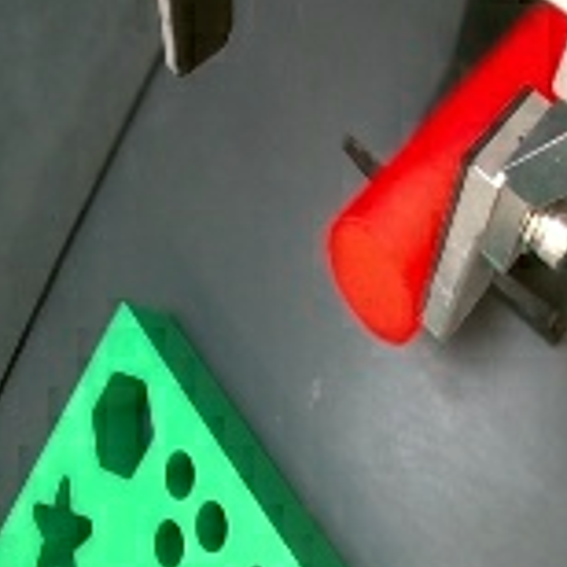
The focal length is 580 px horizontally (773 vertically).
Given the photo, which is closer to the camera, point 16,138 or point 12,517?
point 12,517

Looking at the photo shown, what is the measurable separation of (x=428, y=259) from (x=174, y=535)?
0.749 feet

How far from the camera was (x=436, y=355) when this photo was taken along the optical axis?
34.0cm

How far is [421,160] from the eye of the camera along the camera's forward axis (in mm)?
243

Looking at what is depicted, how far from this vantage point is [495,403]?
1.059 ft

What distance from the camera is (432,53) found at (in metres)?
0.363

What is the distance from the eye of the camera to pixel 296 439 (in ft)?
1.223

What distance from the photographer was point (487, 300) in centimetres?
33.1

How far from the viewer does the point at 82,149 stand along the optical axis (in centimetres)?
46.1

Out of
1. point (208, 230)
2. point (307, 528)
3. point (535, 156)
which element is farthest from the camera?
point (208, 230)

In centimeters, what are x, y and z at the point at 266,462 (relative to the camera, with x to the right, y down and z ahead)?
(-1.1, 8.6, 37.1)

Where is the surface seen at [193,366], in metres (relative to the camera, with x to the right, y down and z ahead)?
(-0.061, 0.042, 0.393)

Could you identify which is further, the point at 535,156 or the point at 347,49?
the point at 347,49

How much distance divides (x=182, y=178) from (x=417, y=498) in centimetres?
24.1

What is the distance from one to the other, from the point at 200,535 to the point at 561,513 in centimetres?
19.9

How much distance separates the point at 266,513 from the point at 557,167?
256 millimetres

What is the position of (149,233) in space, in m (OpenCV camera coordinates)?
(-0.104, -0.029, 0.446)

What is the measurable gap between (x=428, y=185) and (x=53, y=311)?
0.357 metres

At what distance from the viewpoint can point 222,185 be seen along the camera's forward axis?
1.383 ft

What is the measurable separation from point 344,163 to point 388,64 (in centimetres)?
5.6

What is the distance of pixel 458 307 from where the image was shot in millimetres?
137

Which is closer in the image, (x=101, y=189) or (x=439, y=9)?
(x=439, y=9)

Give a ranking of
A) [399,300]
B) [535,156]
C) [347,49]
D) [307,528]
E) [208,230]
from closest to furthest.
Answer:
[535,156] < [399,300] < [307,528] < [347,49] < [208,230]
